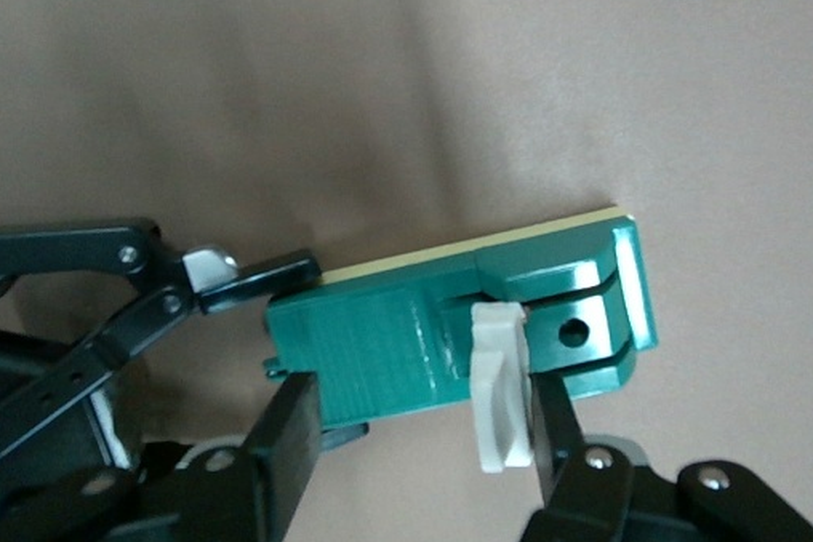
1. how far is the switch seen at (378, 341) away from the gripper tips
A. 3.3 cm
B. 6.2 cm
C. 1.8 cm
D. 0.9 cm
A
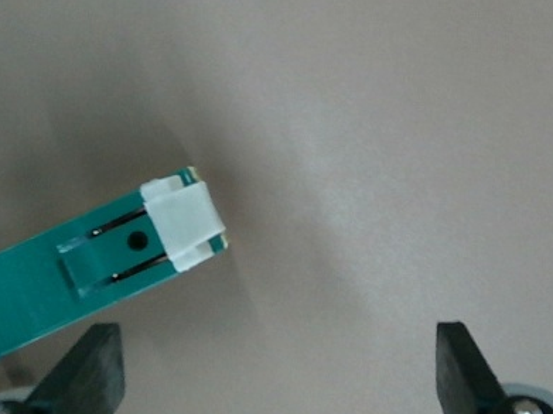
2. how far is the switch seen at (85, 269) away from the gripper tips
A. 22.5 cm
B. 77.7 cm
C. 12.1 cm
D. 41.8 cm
C
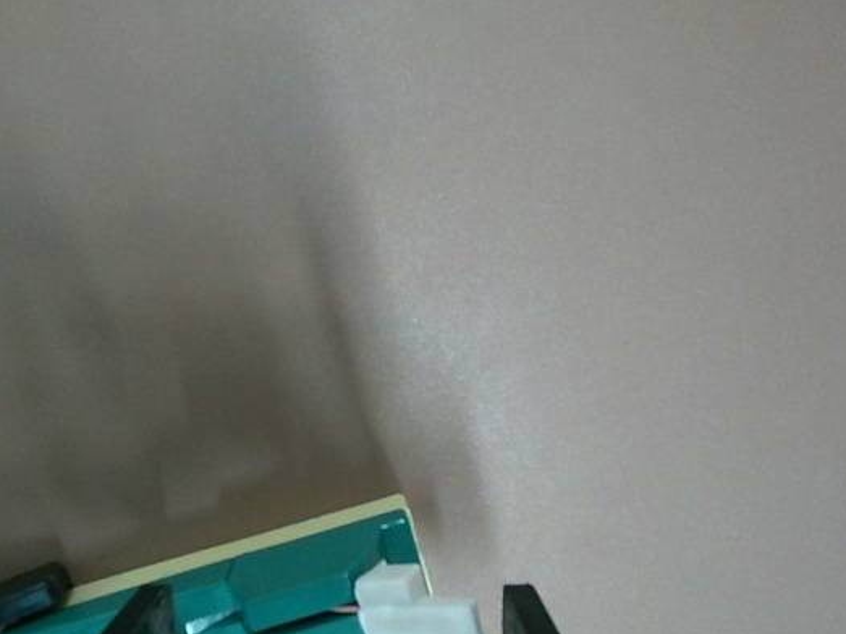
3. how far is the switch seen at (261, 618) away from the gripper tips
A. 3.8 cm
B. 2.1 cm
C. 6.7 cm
B
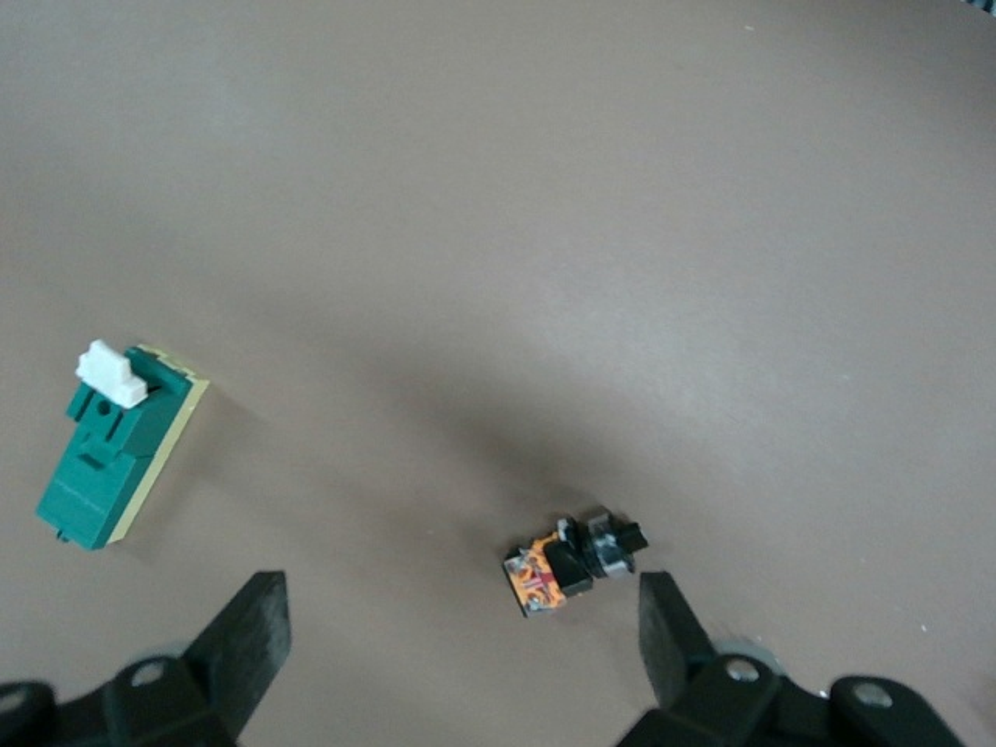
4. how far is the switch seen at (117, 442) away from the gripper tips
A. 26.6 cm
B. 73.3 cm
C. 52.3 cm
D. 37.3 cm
A
